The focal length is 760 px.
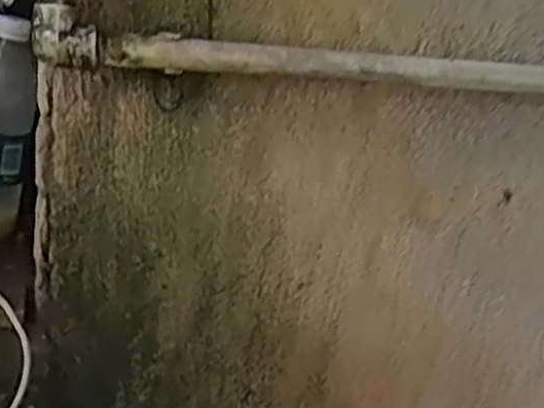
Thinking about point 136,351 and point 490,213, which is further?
point 490,213

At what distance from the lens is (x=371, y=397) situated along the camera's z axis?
76.0 centimetres

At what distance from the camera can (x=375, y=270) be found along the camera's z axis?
0.730m

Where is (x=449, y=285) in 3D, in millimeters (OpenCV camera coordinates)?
(178, 82, 765)

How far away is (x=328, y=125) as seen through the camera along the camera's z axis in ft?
2.222

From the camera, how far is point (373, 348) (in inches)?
29.46

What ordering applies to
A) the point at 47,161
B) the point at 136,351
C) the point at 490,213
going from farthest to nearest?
the point at 490,213
the point at 136,351
the point at 47,161

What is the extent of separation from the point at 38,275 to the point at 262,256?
0.647 ft

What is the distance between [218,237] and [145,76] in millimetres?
155

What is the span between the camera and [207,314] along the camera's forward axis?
0.691m

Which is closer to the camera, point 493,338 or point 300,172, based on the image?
point 300,172

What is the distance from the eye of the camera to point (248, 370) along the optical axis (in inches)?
28.11

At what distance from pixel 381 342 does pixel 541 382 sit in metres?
0.207

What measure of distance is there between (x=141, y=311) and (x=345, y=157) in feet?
0.752

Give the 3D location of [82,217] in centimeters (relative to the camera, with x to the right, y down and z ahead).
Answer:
(-15.9, 1.1, 63.6)

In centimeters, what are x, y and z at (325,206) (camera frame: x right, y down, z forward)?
(4.9, 0.2, 69.8)

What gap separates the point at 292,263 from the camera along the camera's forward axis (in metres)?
0.703

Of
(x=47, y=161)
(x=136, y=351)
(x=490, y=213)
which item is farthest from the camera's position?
(x=490, y=213)

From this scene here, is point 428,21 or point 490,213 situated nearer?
point 428,21

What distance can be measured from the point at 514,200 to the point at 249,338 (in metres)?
0.292

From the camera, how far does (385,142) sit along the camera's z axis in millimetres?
701

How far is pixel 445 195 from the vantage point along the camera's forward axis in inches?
28.90

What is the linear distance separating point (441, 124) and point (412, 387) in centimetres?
27.0
